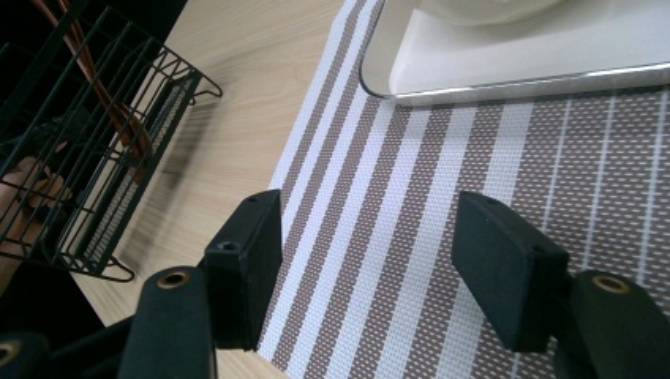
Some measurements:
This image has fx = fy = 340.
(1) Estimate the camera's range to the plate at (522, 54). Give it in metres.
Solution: 0.144m
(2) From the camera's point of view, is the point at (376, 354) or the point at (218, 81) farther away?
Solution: the point at (218, 81)
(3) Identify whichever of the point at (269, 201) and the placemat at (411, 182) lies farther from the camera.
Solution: the placemat at (411, 182)
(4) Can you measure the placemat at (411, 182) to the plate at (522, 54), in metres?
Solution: 0.071m
